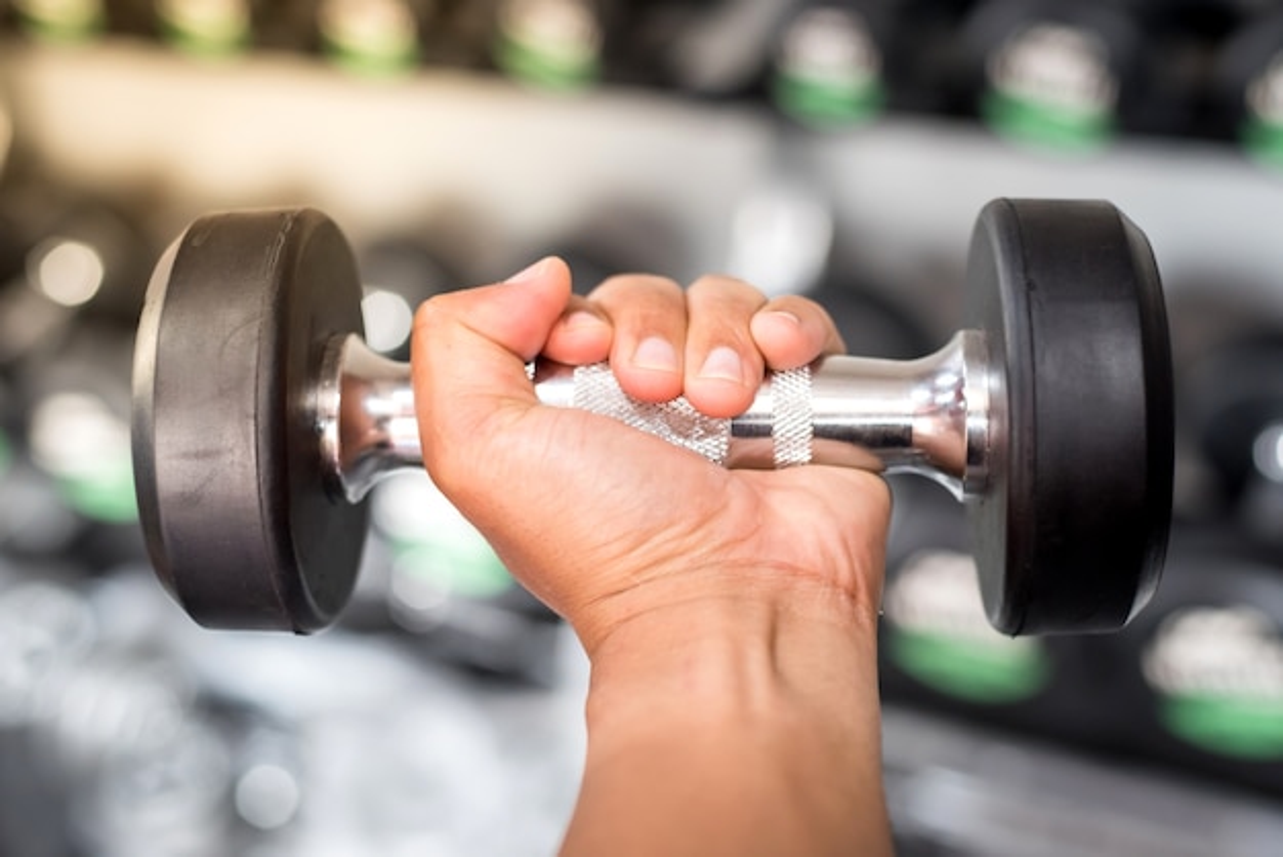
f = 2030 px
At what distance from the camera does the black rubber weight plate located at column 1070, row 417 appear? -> approx. 0.467 metres
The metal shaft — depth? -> approx. 0.504 metres
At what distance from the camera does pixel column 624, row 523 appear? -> approx. 0.496 metres
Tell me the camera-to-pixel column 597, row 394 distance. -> approx. 0.507 metres
